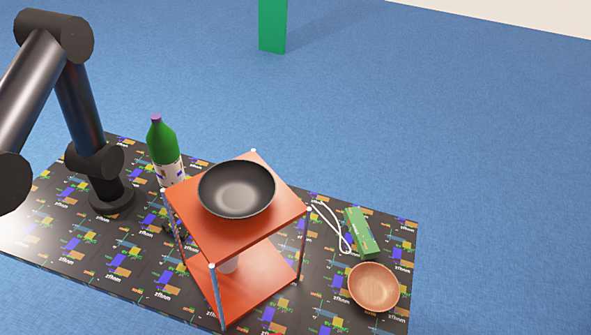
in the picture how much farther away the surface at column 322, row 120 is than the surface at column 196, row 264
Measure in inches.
69.4 in.
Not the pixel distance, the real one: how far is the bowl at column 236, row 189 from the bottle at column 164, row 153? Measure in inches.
My estimate is 14.6 in.
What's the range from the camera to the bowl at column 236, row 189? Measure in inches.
It's roughly 32.3 in from the lens.
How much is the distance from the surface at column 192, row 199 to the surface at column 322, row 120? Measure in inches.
About 82.4 in, straight-line.
